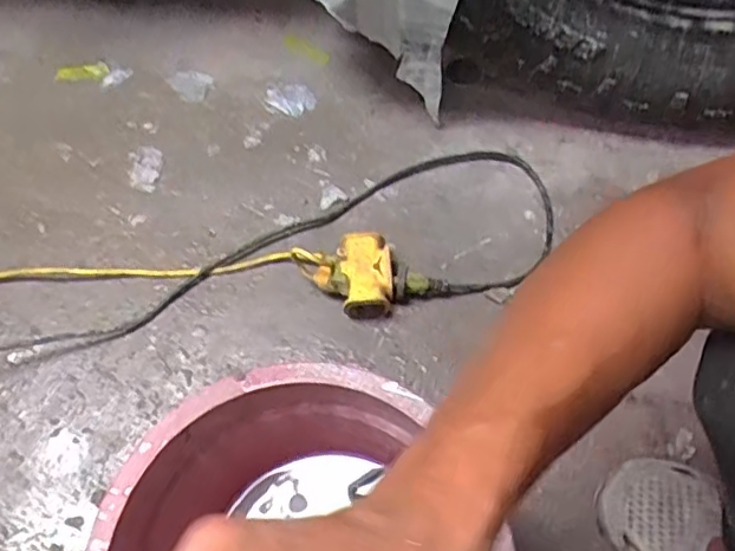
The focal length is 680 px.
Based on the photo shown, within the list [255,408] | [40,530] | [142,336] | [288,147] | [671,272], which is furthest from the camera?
[288,147]

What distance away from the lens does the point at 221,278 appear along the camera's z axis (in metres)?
0.773

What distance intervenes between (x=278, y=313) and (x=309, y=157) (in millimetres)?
205

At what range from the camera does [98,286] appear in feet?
2.540

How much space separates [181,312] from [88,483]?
0.197 metres

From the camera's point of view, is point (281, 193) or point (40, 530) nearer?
point (40, 530)

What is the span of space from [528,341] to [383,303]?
1.406ft

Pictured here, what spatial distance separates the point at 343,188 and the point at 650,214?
0.514 meters

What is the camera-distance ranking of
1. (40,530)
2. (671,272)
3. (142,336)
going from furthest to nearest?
(142,336)
(40,530)
(671,272)

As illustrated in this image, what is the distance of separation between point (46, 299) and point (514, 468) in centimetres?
67.4

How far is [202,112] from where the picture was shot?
860 millimetres

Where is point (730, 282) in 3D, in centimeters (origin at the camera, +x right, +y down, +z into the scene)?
(15.6, 0.3, 29.2)

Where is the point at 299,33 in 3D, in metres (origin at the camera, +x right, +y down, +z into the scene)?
(-0.086, -0.306, 0.862)

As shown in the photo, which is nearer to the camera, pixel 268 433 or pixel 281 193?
pixel 268 433

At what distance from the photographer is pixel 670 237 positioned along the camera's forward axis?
12.22 inches

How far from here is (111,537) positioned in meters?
0.453

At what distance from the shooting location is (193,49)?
2.969 ft

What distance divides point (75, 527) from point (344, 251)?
0.384 metres

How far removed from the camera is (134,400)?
0.716 meters

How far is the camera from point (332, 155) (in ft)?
2.705

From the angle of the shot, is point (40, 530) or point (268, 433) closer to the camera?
point (268, 433)

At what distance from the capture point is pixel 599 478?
63.5cm

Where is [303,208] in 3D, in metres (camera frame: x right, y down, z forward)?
(-0.075, -0.078, 0.798)
